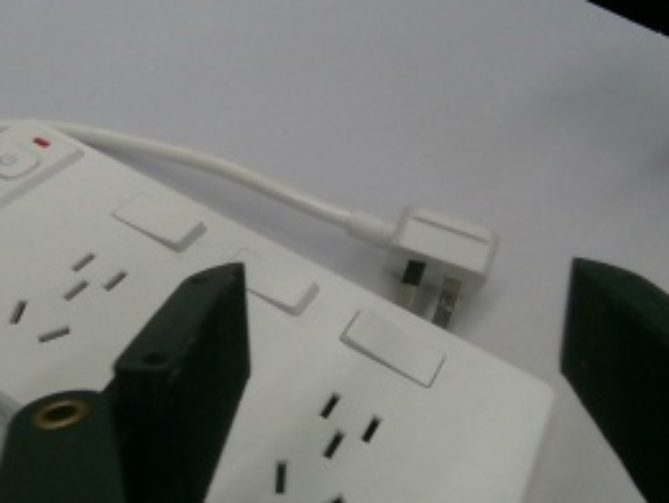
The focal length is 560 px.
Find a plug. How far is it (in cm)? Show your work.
Location: (443, 256)
Edge pixels: (389, 240), (478, 285)
Apparent size = sqrt((478 - 389)**2 + (285 - 240)**2) = 100 px
Real size ~ 3.4 cm
Depth = focal length * real size / apparent size = 560 * 3.4 / 100 = 19.0 cm
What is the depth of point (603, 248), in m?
0.244
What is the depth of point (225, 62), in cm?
29.9
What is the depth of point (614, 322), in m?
0.087
